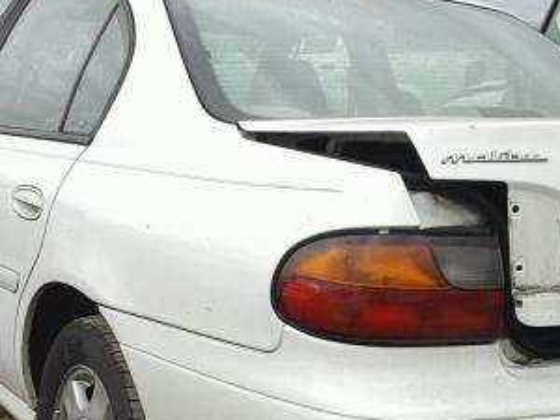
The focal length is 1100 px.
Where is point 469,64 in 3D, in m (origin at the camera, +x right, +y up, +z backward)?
(0.53, 0.41, -3.08)

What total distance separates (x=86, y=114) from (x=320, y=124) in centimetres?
91

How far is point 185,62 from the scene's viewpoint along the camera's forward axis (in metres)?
2.63

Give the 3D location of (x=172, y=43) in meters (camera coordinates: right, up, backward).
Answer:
(-0.26, 0.40, -2.70)

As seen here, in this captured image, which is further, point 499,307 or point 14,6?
point 14,6

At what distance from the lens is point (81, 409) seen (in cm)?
269

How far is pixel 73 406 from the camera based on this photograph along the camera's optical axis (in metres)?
2.73

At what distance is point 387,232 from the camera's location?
1.98 metres

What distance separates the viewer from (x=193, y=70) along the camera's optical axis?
2605mm

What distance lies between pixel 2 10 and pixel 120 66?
107 centimetres

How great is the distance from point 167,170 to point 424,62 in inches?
35.0

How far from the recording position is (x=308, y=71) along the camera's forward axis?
107 inches

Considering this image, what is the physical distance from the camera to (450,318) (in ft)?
6.47

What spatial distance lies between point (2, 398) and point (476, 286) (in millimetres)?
1744

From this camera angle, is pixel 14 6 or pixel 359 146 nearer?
pixel 359 146

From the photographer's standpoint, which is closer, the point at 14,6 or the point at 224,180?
the point at 224,180

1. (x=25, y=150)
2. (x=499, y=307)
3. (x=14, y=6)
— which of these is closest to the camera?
(x=499, y=307)

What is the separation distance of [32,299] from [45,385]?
222 millimetres

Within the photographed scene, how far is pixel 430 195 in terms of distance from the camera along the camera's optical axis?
6.64 ft

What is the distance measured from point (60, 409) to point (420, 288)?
1.23m

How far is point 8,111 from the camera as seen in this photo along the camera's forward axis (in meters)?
3.36

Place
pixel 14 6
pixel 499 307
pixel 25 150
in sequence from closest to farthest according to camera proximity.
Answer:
pixel 499 307, pixel 25 150, pixel 14 6

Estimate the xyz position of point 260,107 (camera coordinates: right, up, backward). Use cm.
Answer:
(-4, 23, -252)
